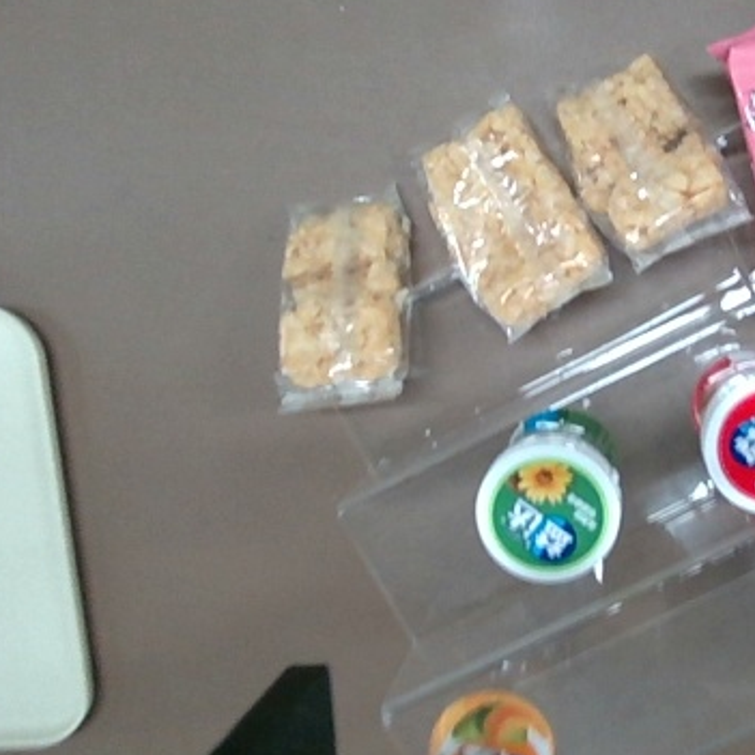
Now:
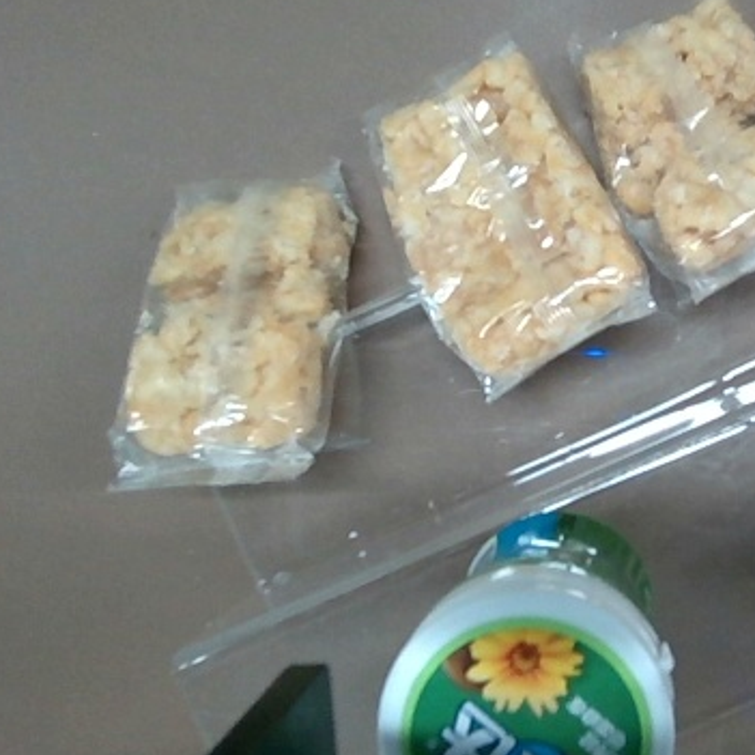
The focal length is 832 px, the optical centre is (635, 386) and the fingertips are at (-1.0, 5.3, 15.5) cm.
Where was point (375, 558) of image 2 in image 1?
[444, 445]
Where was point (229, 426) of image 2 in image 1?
[350, 368]
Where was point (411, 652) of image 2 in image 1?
[491, 476]
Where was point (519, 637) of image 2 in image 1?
[542, 466]
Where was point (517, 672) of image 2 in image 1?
[541, 483]
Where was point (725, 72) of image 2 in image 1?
[651, 114]
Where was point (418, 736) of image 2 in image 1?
[496, 516]
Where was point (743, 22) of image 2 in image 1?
[662, 77]
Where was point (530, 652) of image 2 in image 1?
[547, 473]
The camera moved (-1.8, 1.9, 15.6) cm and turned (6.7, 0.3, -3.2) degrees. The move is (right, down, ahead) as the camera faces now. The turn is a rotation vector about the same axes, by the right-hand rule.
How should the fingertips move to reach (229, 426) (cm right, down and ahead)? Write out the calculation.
Same point in image 1: (350, 368)
Lens distortion: small
With the camera's turn undone = (350, 368) rotated by (-6.7, -0.3, 3.2) degrees = (343, 449)
Parallax in x = 343 - 229 = 114 px
Pixels from centre = 343 - 635 = -292 px
Depth = (focal length * move right - pixels from centre * move ahead) / parallax = (832 * (-1.8) - (-292) * 15.6) / 114 = (-1497.6 - (-4555.2)) / 114 = 3057.6 / 114 = 26.8 cm
Right of the camera = (x - centre x) * depth / focal length = (229 - 635) * 26.8 / 832 = -13.1 cm
Down from the camera = (y - centre y) * depth / focal length = (426 - 386) * 26.8 / 832 = 1.3 cm
From the fingertips = (right, down, depth) - fingertips = (-13.1, 1.3, 26.8) - (-1.0, 5.3, 15.5) = (-12.1, -4.0, 11.3) cm
Between the fingers? no
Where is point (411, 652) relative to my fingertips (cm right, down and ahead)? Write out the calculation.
Same point in image 1: (491, 476)
Lens distortion: small
With the camera's turn undone = (491, 476) rotated by (-6.7, -0.3, 3.2) degrees = (476, 568)
Parallax in y = 568 - 652 = -84 px
Pixels from centre = 568 - 386 = 182 px
Depth = (focal length * move down - pixels from centre * move ahead) / parallax = (832 * 1.9 - 182 * 15.6) / (-84) = (1580.8 - 2839.2) / (-84) = -1258.4 / (-84) = 15.0 cm
Right of the camera = (x - centre x) * depth / focal length = (411 - 635) * 15.0 / 832 = -4.0 cm
Down from the camera = (y - centre y) * depth / focal length = (652 - 386) * 15.0 / 832 = 4.8 cm
From the fingertips = (right, down, depth) - fingertips = (-4.0, 4.8, 15.0) - (-1.0, 5.3, 15.5) = (-3.0, -0.5, -0.5) cm
Between the fingers? maybe
